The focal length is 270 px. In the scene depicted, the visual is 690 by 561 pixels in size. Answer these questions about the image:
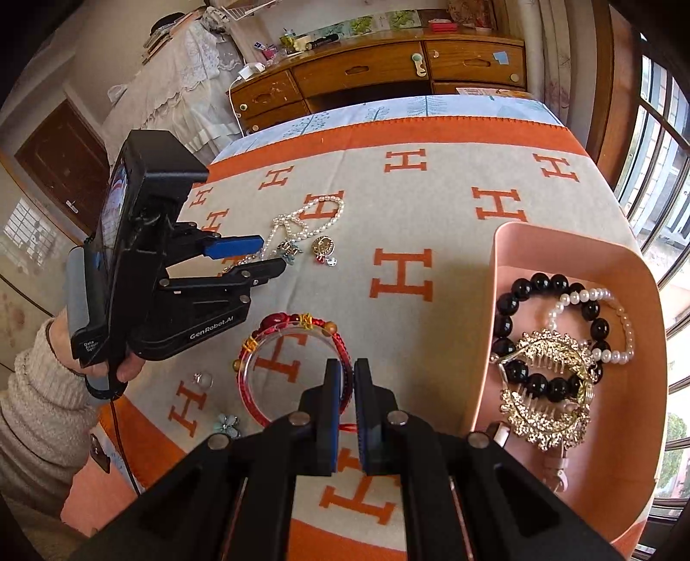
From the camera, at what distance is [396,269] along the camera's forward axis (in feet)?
0.645

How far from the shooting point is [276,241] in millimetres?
257

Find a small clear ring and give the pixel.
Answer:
(203,380)

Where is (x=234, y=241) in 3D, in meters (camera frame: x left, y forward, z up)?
(0.097, 0.211, 0.049)

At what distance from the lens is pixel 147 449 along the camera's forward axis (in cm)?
18.8

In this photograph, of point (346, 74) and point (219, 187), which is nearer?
point (219, 187)

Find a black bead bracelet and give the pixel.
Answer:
(518, 298)

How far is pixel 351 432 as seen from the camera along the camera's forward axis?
149 millimetres

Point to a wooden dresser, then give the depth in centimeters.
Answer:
(388,74), 65.9 centimeters

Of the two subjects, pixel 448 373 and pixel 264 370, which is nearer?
pixel 448 373

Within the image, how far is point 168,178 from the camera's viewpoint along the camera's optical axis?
3.28 inches

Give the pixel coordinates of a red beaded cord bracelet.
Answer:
[293,345]

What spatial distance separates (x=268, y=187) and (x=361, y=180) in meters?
0.134

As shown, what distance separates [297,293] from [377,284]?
0.220 feet

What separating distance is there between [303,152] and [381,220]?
0.665 ft

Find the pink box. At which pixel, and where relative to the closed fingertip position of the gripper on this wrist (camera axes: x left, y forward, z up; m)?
[509, 242], offset (-0.103, 0.013, 0.071)

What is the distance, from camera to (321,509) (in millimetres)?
129

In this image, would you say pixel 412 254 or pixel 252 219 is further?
pixel 252 219

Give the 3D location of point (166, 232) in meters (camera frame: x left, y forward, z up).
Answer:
(0.083, 0.099, 0.030)

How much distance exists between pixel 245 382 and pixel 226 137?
131.7 centimetres

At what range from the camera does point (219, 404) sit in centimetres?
18.9

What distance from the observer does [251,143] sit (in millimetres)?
443
